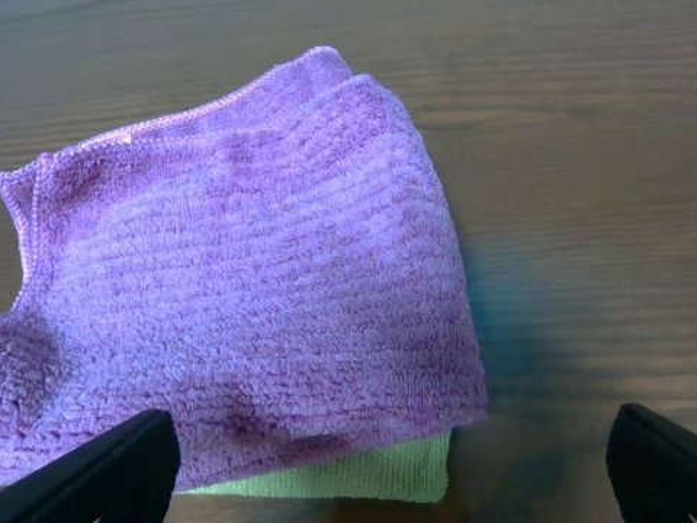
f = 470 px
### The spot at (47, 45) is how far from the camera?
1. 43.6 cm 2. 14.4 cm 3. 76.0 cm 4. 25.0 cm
1

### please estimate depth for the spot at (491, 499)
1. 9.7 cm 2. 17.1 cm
2

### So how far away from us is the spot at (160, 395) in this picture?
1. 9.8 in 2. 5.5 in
2

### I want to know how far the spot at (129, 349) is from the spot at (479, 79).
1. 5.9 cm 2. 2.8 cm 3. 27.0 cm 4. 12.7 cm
3

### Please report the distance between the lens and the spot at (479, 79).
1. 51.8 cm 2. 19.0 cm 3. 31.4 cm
3

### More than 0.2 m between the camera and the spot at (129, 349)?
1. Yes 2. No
2

